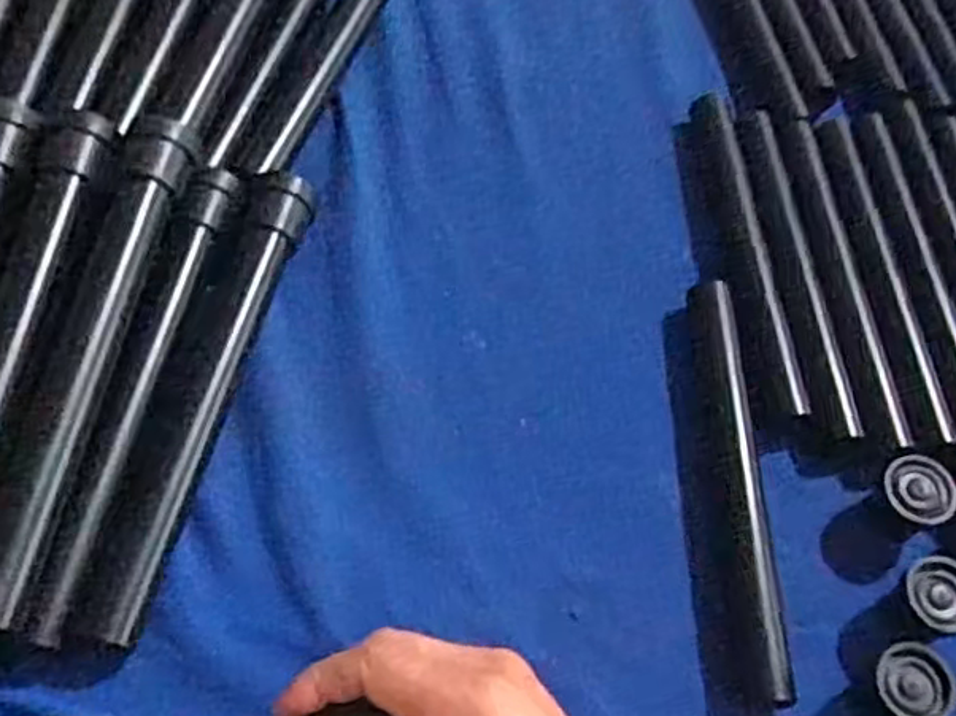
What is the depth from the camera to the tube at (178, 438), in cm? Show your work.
Opposite edges: (288, 173), (91, 641)
Actual span parallel to the image plane ~ 24.2 cm
Span in pixels = sqrt((288 - 91)**2 + (641 - 173)**2) = 508 px
Focal length ~ 950 px
Distance = focal length * actual span / span in pixels = 950 * 24.2 / 508 = 45.3 cm
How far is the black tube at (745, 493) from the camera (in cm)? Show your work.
Opposite edges: (700, 284), (769, 707)
Actual span parallel to the image plane ~ 21.1 cm
Span in pixels = sqrt((769 - 700)**2 + (707 - 284)**2) = 429 px
Distance = focal length * actual span / span in pixels = 950 * 21.1 / 429 = 46.7 cm
